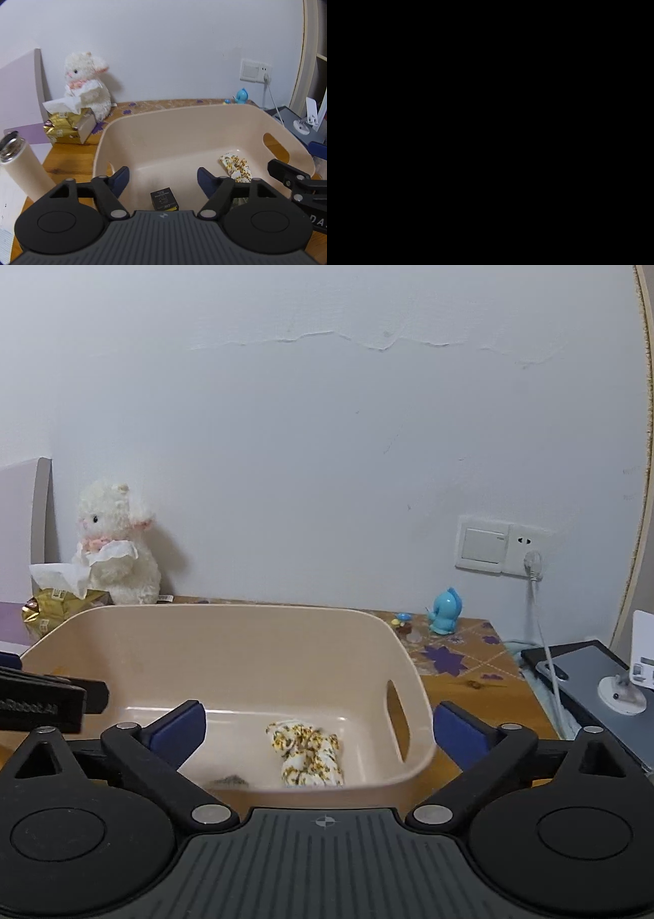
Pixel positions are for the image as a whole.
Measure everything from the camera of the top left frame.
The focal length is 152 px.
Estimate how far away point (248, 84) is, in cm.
56.6
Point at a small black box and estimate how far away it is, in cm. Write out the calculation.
Location: (164, 198)
Edge pixels: (152, 205), (175, 198)
Apparent size = √((175 - 152)² + (205 - 198)²) = 24 px
Physical size ≈ 3.5 cm
Distance from the camera = focal length · physical size / apparent size = 152 · 3.5 / 24 = 22.2 cm
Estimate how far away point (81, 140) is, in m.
0.367
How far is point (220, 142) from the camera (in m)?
0.323
